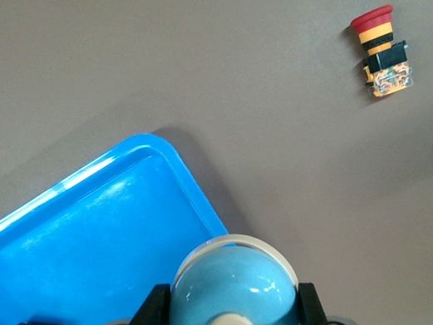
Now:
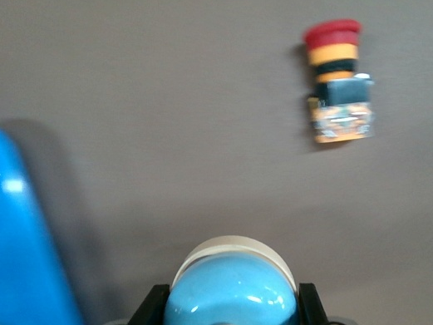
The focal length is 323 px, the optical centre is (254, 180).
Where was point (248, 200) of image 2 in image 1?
[330, 148]
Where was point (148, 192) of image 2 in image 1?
[261, 157]
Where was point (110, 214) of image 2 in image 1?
[239, 177]
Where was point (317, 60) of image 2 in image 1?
[365, 40]
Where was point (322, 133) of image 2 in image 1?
[377, 90]
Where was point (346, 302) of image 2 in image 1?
[412, 204]
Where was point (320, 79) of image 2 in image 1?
[369, 52]
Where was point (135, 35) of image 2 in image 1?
[229, 50]
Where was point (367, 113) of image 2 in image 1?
[407, 69]
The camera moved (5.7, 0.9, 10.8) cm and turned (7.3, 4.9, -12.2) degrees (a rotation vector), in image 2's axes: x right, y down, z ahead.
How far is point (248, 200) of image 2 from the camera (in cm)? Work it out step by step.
Same point in image 1: (330, 148)
Lens distortion: small
Corrected for the turn = (330, 148) rotated by (-7.3, -4.9, 12.2) degrees = (302, 203)
Parallax in x = 302 - 248 = 54 px
Pixels from centre = 302 - 254 = 48 px
Depth = (focal length * move right - pixels from centre * move ahead) / parallax = (323 * 5.7 - 48 * 10.8) / 54 = (1841.1 - 518.4) / 54 = 1322.7 / 54 = 24.5 cm
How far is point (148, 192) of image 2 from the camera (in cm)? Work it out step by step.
Same point in image 1: (261, 157)
Lens distortion: small
Corrected for the turn = (261, 157) rotated by (-7.3, -4.9, 12.2) degrees = (234, 197)
Parallax in x = 234 - 148 = 86 px
Pixels from centre = 234 - 254 = -20 px
Depth = (focal length * move right - pixels from centre * move ahead) / parallax = (323 * 5.7 - (-20) * 10.8) / 86 = (1841.1 - (-216)) / 86 = 2057.1 / 86 = 23.9 cm
